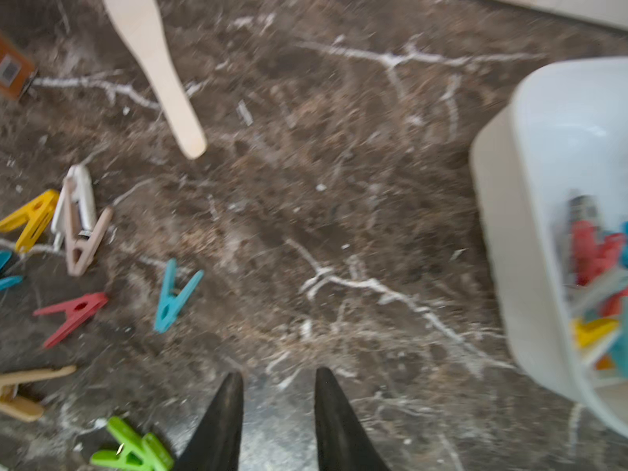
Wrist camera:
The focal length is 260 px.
Query: To set a sponge in the opposite half of the image from the lime-green plastic V-shaped clothespin at x=142, y=453, should the robot put it in the left or right half?
Result: right
Query: Between the yellow clothespin at x=34, y=214 and the image centre, which has the larger pixel x-coordinate, the centre or the object?
Result: the centre
Query: Imagine looking back at the camera from the far side of the scene. Would the yellow clothespin at x=34, y=214 be on your right or left compared to the lime-green plastic V-shaped clothespin at x=142, y=453?
Result: right
Query: If the picture were flipped upside down, would the lime-green plastic V-shaped clothespin at x=142, y=453 be above the yellow clothespin at x=34, y=214?
Result: yes
Query: If a banner gradually covered the image from the top down, which of the red clothespin at x=81, y=308 or the lime-green plastic V-shaped clothespin at x=142, y=453 would be hidden first?
Result: the red clothespin
